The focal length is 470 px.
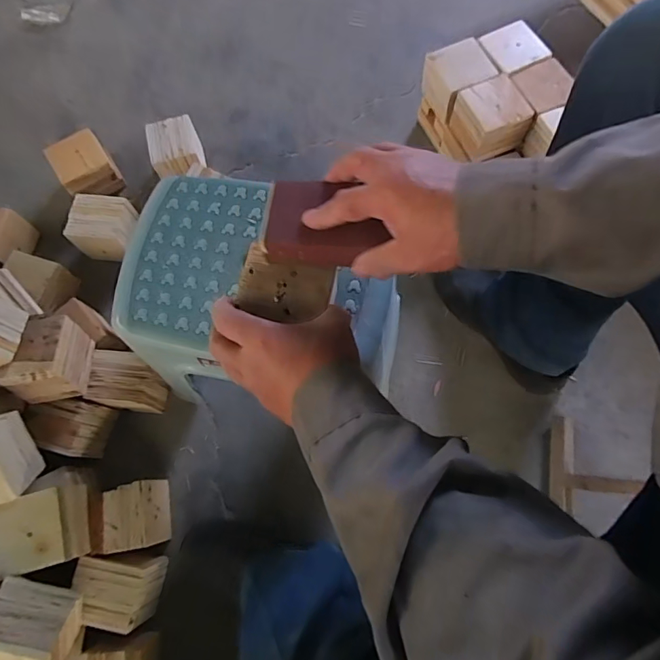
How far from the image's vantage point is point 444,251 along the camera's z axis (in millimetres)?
336

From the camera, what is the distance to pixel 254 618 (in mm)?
500

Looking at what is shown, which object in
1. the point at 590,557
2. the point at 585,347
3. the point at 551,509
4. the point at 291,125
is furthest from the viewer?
the point at 291,125

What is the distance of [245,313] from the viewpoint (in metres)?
0.400

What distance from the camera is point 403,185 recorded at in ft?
1.091

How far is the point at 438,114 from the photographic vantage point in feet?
2.807

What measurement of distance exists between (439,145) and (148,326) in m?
0.669

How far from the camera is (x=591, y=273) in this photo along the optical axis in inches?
13.11

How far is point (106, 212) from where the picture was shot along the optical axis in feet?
2.646

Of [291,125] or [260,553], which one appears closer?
[260,553]

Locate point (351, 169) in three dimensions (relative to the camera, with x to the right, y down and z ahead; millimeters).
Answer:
(18, -133, 385)

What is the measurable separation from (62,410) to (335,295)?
0.489 metres

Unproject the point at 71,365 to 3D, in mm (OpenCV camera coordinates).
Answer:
(-366, 50, 659)

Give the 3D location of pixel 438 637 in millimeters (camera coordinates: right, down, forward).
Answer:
(54, 155, 234)

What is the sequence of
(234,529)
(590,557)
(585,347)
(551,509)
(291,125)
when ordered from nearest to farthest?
(590,557), (551,509), (585,347), (234,529), (291,125)

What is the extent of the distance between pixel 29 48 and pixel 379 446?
123.7 centimetres

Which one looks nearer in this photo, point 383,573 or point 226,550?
point 383,573

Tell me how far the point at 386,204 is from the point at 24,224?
811mm

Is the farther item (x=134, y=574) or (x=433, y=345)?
(x=433, y=345)

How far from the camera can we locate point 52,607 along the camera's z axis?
0.567 m

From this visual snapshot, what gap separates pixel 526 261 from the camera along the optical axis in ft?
1.089

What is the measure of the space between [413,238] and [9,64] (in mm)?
1147

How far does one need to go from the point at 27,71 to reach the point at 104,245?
1.765 ft
